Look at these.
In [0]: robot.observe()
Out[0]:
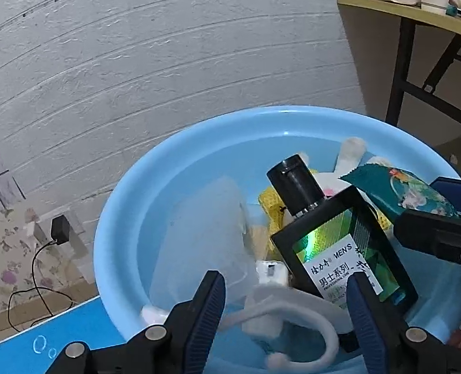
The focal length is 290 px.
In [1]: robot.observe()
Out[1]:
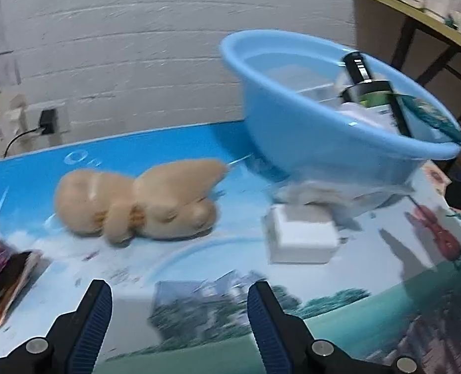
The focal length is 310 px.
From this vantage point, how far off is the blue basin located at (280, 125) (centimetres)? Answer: 22.9 centimeters
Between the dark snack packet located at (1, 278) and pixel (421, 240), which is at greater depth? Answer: pixel (421, 240)
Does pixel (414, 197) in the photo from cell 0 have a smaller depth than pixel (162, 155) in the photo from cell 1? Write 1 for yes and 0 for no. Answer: 1
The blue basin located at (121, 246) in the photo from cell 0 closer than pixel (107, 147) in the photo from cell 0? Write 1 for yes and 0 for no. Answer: 1
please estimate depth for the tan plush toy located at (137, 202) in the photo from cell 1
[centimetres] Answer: 17.9 centimeters
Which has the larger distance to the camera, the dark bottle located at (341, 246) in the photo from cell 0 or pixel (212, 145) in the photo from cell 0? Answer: pixel (212, 145) in the photo from cell 0
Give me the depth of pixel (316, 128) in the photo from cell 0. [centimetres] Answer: 26.4 centimeters
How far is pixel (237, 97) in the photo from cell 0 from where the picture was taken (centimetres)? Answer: 67.6 centimeters
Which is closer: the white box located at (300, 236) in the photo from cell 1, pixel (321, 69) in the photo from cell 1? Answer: the white box located at (300, 236) in the photo from cell 1
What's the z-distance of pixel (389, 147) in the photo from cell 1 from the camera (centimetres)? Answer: 17.6 centimeters
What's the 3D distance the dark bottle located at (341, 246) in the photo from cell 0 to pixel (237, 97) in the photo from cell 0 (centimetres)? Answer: 58.4 centimeters
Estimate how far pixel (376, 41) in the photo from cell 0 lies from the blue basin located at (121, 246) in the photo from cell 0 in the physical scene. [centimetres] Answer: 84.8 centimeters
